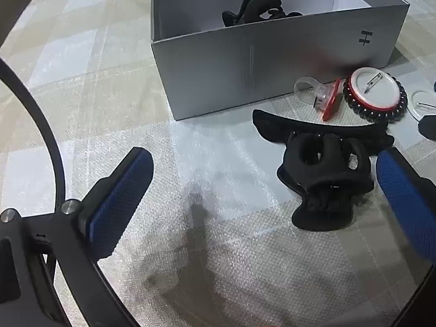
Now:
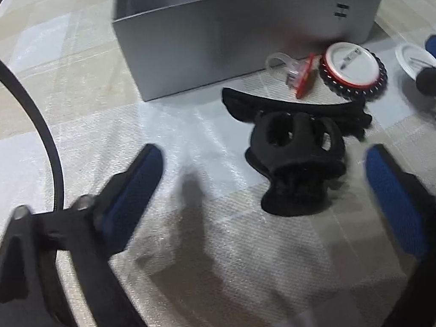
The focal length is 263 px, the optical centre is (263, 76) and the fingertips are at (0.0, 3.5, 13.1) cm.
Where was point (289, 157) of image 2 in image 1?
[320, 175]
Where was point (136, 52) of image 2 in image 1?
[171, 73]
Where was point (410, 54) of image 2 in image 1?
[427, 78]
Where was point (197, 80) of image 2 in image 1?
[228, 102]
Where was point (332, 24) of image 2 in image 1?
[356, 50]
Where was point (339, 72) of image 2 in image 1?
[363, 95]
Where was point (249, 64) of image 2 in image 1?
[278, 87]
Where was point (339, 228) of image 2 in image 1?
[363, 241]
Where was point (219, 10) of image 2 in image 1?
[252, 36]
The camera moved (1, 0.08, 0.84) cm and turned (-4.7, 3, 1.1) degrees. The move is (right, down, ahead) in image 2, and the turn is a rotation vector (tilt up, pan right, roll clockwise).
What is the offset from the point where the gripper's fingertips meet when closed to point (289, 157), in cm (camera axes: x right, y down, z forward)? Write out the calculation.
Same point in image 1: (320, 175)
Lens distortion: too large to triangulate
Depth by eye ≈ 10.8 cm
Right of the camera ≈ 1.1 cm
Down from the camera ≈ 3.5 cm
From the fingertips = (right, down, depth) - fingertips = (1.1, 3.5, 10.8) - (0.0, 3.5, 13.1) = (1.1, 0.0, -2.3) cm
Between the fingers? yes
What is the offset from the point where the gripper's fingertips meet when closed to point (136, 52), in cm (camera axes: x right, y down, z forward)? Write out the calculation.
Same point in image 1: (171, 73)
Lens distortion: too large to triangulate
Depth by eye ≈ 12.8 cm
Right of the camera ≈ -6.8 cm
Down from the camera ≈ -1.3 cm
From the fingertips = (right, down, depth) - fingertips = (-6.8, -1.3, 12.8) - (0.0, 3.5, 13.1) = (-6.8, -4.8, -0.3) cm
Between the fingers? no
